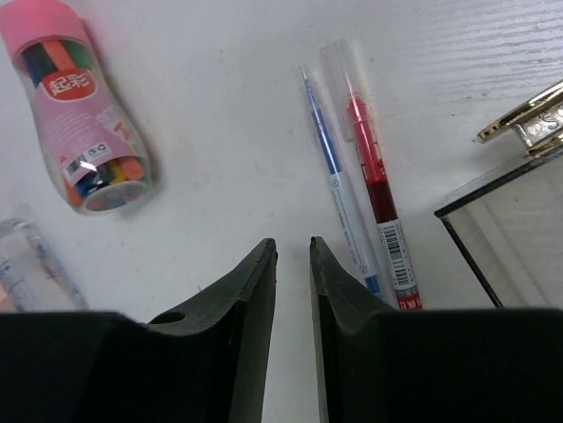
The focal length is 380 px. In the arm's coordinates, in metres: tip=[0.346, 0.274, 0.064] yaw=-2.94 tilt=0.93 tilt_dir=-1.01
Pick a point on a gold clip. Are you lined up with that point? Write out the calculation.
Gold clip: pixel (558, 113)
Going straight down, the gripper lands at: (325, 235)
Error right in the image ≈ 0.088 m
Error up in the image ≈ 0.043 m
Image right, in the arm's axes = (cos(yaw), sin(yaw)) = (cos(-2.94), sin(-2.94)) = (-0.980, -0.200)
Image up, in the arm's axes = (-sin(yaw), cos(yaw)) = (0.200, -0.980)
Move = error right · image right + error up · image up = 0.088 · (-0.980, -0.200) + 0.043 · (0.200, -0.980) = (-0.078, -0.060) m
Goal = tip + move = (0.346, 0.274) + (-0.078, -0.060) = (0.268, 0.214) m
Length of the move = √((-0.078)² + (-0.060)²) = 0.098 m
Lined up (within 0.02 m)? 0.098 ≥ 0.02, so no
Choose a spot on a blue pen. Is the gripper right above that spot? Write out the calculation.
Blue pen: pixel (349, 215)
Going straight down, the gripper lands at: (325, 235)
Error right in the image ≈ 0.012 m
Error up in the image ≈ 0.010 m
Image right, in the arm's axes = (cos(yaw), sin(yaw)) = (cos(-2.94), sin(-2.94)) = (-0.980, -0.200)
Image up, in the arm's axes = (-sin(yaw), cos(yaw)) = (0.200, -0.980)
Move = error right · image right + error up · image up = 0.012 · (-0.980, -0.200) + 0.010 · (0.200, -0.980) = (-0.010, -0.012) m
Goal = tip + move = (0.346, 0.274) + (-0.010, -0.012) = (0.336, 0.262) m
Length of the move = √((-0.010)² + (-0.012)²) = 0.016 m
Lined up (within 0.02 m)? 0.016 < 0.02, so yes
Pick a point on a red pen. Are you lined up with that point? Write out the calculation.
Red pen: pixel (340, 74)
Going straight down, the gripper lands at: (325, 235)
Error right in the image ≈ 0.010 m
Error up in the image ≈ 0.074 m
Image right, in the arm's axes = (cos(yaw), sin(yaw)) = (cos(-2.94), sin(-2.94)) = (-0.980, -0.200)
Image up, in the arm's axes = (-sin(yaw), cos(yaw)) = (0.200, -0.980)
Move = error right · image right + error up · image up = 0.010 · (-0.980, -0.200) + 0.074 · (0.200, -0.980) = (0.005, -0.075) m
Goal = tip + move = (0.346, 0.274) + (0.005, -0.075) = (0.351, 0.199) m
Length of the move = √(0.005² + (-0.075)²) = 0.075 m
Lined up (within 0.02 m)? 0.075 ≥ 0.02, so no
